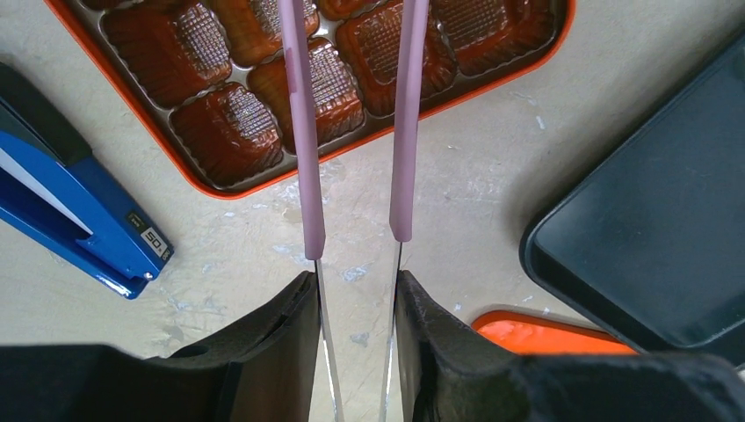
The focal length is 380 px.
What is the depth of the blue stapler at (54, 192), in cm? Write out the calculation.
Actual span ≈ 5.8 cm
Endpoints: (17, 228), (93, 156)
Apparent span = sqrt((93 - 17)^2 + (228 - 156)^2) = 105 px
Distance = focal length * actual span / apparent span = 380 * 5.8 / 105 = 21.0 cm
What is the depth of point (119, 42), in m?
0.159
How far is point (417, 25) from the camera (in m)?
0.103
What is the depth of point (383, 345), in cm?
32.1
